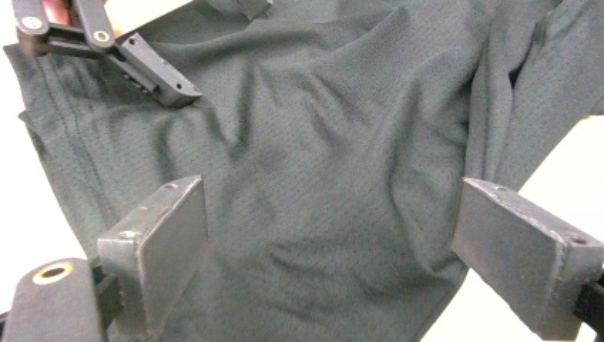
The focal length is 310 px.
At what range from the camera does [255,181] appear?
0.144 meters

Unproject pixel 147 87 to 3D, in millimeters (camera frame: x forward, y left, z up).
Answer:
(150, 75, 40)

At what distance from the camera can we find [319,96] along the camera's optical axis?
0.170 metres

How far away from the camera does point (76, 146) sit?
0.161 metres

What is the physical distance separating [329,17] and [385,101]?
0.082 m

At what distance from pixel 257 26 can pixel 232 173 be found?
0.349 ft

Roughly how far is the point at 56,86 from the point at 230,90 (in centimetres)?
10.2

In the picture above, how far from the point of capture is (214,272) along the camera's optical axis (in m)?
0.124

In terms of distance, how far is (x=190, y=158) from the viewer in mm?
148

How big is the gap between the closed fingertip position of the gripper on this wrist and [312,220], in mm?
25

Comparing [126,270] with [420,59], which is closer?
[126,270]

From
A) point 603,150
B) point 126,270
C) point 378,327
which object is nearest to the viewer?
point 126,270

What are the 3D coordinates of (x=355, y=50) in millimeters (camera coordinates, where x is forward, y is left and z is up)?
(187, -33, 73)

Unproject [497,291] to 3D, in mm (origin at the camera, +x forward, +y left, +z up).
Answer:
(75, -48, -30)

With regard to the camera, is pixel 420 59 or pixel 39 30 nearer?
pixel 39 30

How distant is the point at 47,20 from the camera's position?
0.433 ft

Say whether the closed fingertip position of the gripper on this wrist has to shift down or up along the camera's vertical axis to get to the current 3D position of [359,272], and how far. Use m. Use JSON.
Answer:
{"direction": "down", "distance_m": 0.033}

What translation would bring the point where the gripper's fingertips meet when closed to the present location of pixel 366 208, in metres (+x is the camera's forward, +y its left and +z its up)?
(0.021, -0.019, -0.010)

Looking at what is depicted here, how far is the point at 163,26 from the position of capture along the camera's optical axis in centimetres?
20.2

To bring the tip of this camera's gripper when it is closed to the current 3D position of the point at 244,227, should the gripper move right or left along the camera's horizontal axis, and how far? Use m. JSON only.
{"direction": "left", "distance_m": 0.033}

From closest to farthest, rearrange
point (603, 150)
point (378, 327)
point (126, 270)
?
point (126, 270)
point (378, 327)
point (603, 150)

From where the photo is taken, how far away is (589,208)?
13.5 centimetres

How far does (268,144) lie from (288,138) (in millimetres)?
10

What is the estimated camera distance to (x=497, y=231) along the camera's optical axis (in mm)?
75

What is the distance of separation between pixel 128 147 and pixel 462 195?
152 mm

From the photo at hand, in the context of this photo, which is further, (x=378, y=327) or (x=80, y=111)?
(x=80, y=111)

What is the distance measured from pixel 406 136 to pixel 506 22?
0.109 metres
